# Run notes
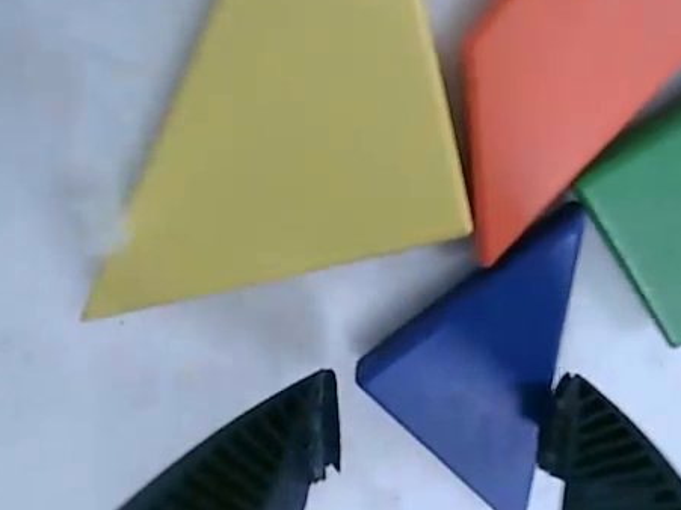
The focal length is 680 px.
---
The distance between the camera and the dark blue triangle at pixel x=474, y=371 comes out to 0.134 metres.
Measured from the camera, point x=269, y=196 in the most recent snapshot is 0.120 metres away.
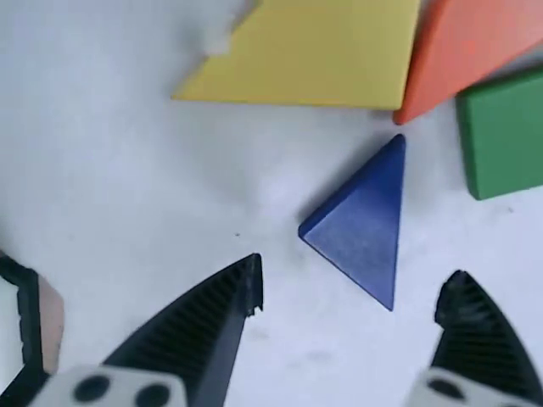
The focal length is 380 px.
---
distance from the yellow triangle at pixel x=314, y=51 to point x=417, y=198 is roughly 0.075 metres
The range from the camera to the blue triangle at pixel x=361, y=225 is 0.155 metres.
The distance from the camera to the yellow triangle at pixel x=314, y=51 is 0.122 metres.
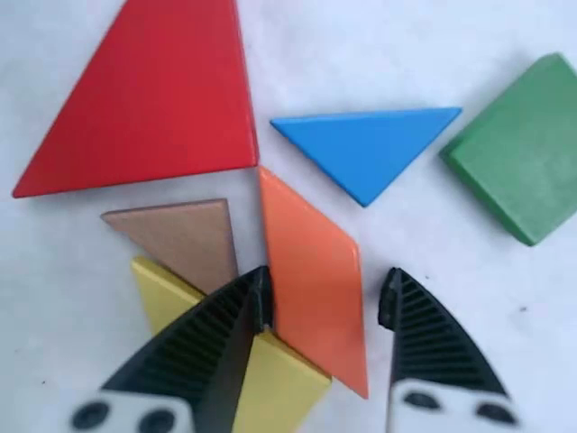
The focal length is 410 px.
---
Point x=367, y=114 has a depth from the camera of 0.105 metres.
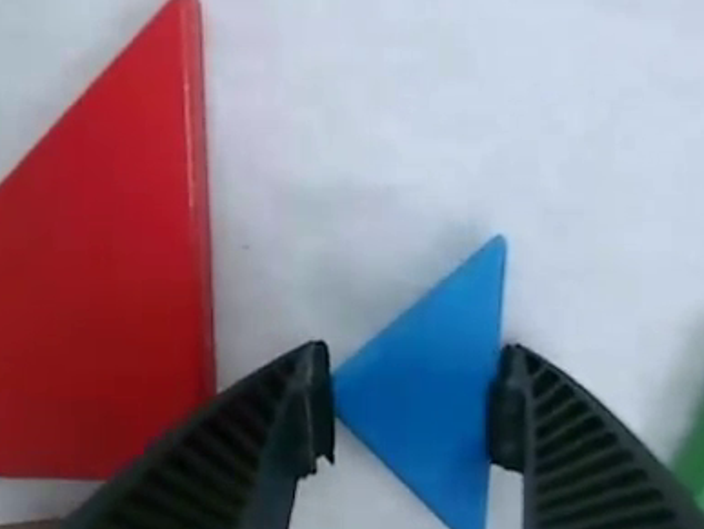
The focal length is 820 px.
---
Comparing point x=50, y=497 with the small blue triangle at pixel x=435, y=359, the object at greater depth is point x=50, y=497.
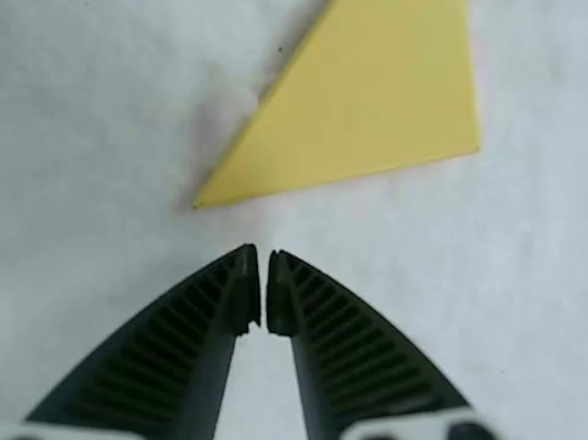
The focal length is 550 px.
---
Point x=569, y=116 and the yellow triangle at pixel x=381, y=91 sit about 0.056 metres from each other.
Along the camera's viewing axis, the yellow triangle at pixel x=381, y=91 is 0.142 metres out.
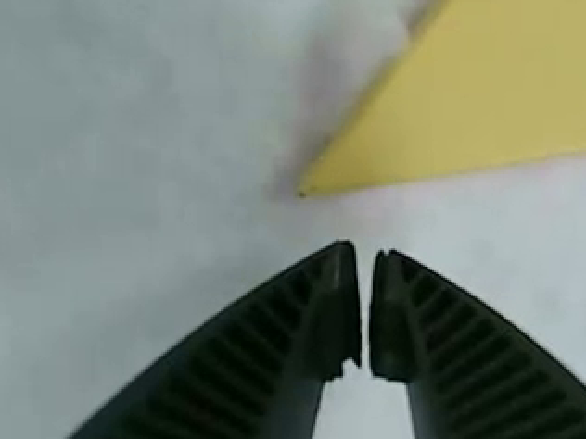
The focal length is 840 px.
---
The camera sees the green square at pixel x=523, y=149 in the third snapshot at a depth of 0.102 metres.
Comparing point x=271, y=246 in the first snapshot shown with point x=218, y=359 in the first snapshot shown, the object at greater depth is point x=218, y=359 in the first snapshot shown.
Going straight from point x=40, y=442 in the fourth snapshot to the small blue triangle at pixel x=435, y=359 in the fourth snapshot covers 0.061 metres.
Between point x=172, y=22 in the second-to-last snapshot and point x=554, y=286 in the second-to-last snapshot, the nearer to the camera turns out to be point x=172, y=22 in the second-to-last snapshot.
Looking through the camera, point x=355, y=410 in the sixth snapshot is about 0.153 metres away.
